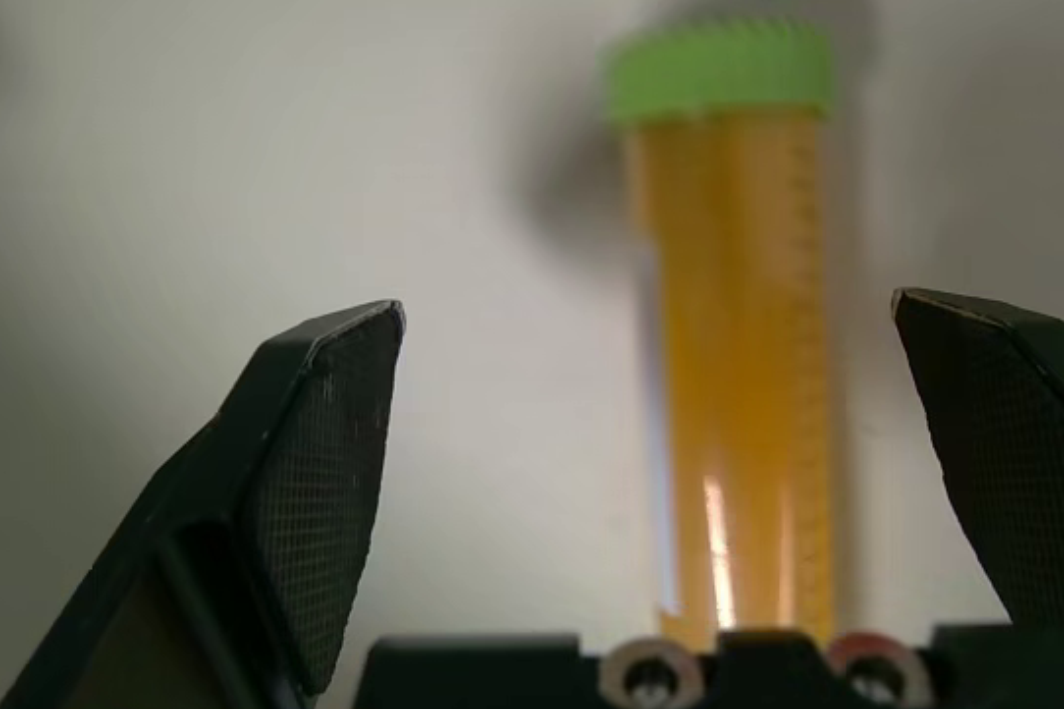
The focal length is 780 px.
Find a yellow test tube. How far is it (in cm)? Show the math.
Position in the image: (719, 109)
Opposite edges: (646, 340), (823, 329)
Size in the image = √((823 − 646)² + (340 − 329)²) = 177 px
Real size ≈ 2.6 cm
Distance = focal length × real size / size in the image = 780 × 2.6 / 177 = 11.5 cm
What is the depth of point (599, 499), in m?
0.136
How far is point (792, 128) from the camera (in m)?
0.107
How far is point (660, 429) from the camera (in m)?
0.117
